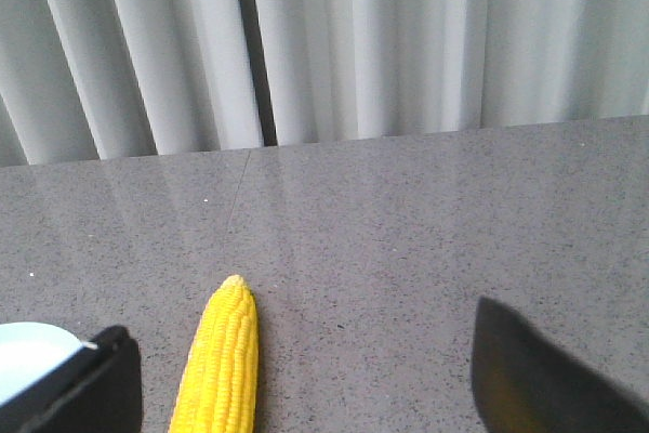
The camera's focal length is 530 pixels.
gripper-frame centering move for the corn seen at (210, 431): Left 57 mm / down 160 mm.
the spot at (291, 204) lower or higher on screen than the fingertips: Higher.
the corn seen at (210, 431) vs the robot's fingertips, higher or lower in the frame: Lower.
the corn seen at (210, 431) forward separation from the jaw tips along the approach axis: 153 mm.
